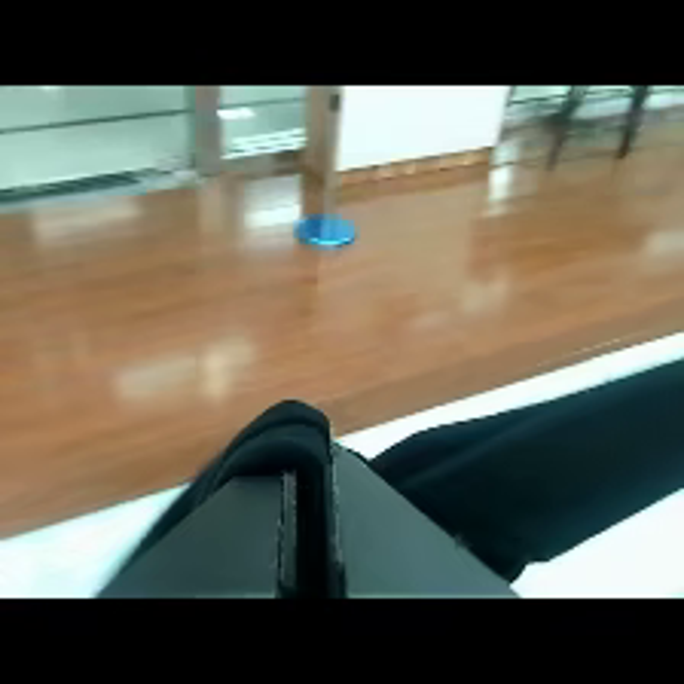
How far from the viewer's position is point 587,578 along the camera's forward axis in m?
0.860

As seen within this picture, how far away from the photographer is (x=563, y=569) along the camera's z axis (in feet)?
2.848
